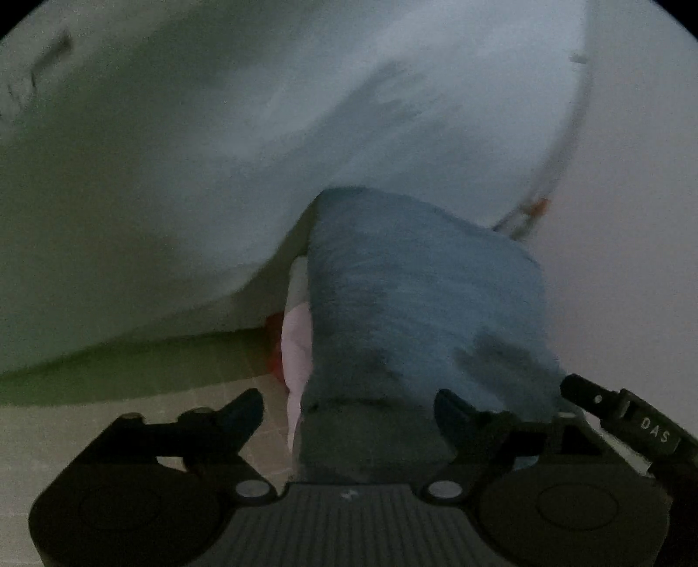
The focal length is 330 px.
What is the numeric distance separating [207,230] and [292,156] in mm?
96

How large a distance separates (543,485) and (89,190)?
0.927ft

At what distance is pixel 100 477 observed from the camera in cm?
4.8

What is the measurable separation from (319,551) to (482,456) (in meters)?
0.050

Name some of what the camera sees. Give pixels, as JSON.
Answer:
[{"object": "folded blue garment", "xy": [419, 314]}, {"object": "pale pink cloth", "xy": [299, 349]}]

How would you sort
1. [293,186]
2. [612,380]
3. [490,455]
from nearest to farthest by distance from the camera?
[490,455] < [293,186] < [612,380]

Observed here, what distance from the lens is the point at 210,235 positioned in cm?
25.9

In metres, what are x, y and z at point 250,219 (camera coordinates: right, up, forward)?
(-0.092, 0.082, 0.269)

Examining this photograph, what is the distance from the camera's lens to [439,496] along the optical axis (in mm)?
55

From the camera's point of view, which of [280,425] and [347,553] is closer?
[347,553]

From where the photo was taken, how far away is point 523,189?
1.230ft

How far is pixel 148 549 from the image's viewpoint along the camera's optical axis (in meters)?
0.034

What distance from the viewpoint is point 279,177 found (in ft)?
0.818

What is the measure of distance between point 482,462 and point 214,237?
10.58 inches

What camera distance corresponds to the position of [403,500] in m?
0.055

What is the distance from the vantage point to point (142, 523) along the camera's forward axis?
0.131 feet

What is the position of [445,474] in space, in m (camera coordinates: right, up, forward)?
(0.021, -0.037, 0.064)
